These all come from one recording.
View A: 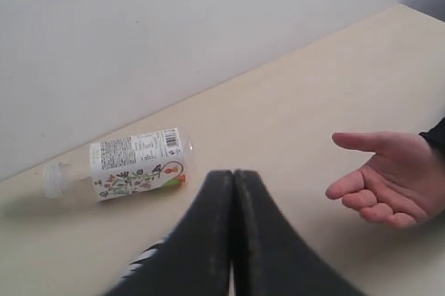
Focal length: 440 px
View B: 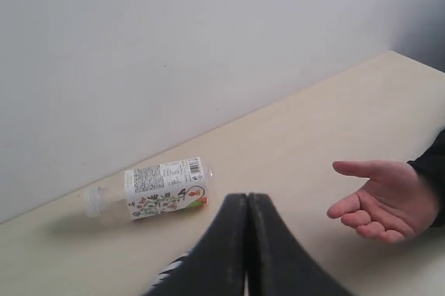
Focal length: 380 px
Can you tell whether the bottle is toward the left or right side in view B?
Left
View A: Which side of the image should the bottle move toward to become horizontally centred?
Right
